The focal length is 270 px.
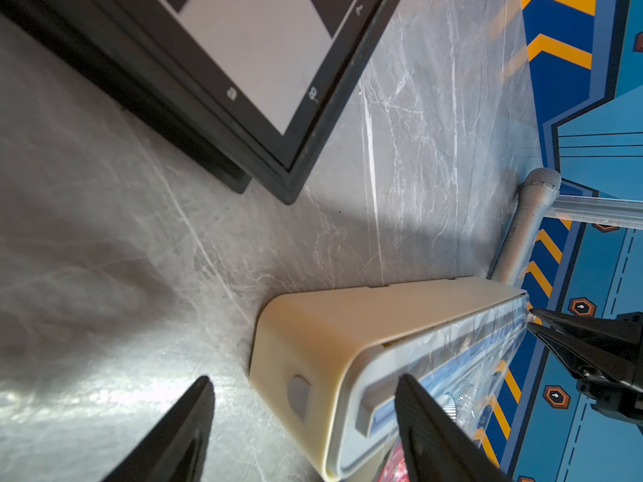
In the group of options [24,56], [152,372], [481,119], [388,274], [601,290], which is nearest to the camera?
[24,56]

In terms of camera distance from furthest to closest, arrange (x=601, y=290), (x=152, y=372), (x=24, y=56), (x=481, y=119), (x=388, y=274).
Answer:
(x=601, y=290), (x=481, y=119), (x=388, y=274), (x=152, y=372), (x=24, y=56)

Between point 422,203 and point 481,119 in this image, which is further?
point 481,119

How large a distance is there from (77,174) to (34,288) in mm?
35

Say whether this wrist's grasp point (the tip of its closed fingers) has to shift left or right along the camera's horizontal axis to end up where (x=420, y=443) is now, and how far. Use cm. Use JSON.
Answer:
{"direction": "right", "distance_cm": 3.4}

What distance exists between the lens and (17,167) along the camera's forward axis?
69mm

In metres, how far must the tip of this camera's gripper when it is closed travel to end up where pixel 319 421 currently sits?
0.02

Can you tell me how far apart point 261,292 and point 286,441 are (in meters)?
0.10

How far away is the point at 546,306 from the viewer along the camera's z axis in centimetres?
69.2

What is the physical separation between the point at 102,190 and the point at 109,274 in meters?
0.03

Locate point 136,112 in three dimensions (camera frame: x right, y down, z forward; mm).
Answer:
(-60, -39, 83)

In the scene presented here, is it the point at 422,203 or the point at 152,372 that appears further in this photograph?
the point at 422,203

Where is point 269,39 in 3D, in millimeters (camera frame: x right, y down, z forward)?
(-15, -52, 73)

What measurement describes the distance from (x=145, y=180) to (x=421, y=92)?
19.3cm

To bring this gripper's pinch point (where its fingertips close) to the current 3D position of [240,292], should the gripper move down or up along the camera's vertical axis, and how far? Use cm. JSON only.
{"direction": "up", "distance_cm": 2.6}

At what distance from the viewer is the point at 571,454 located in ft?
1.98

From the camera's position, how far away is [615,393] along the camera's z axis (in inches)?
11.48

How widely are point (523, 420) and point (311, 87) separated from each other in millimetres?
859

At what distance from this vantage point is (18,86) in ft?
0.22

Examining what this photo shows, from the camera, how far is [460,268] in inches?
13.42

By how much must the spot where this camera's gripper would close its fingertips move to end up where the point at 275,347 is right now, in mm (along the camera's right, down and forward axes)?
(-16, -4, 27)

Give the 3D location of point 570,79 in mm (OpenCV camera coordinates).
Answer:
(362, -221, 411)

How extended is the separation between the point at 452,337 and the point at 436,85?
175 millimetres

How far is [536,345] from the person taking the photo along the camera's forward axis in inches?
26.83

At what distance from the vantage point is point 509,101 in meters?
0.34

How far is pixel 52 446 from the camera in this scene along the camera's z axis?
0.287ft
